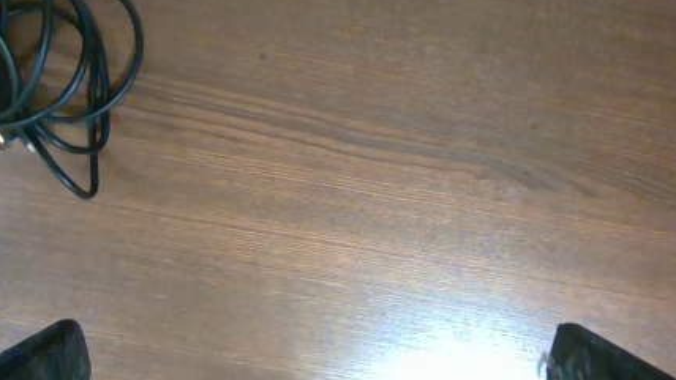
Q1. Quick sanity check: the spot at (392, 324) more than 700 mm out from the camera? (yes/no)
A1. No

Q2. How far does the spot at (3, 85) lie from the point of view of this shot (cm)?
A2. Roughly 37.0 cm

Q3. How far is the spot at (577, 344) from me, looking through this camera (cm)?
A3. Roughly 8.9 cm

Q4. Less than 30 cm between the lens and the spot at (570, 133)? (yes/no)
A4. No

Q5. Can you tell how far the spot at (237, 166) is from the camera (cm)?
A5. Roughly 39.9 cm

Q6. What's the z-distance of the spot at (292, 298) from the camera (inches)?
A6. Roughly 16.2 in

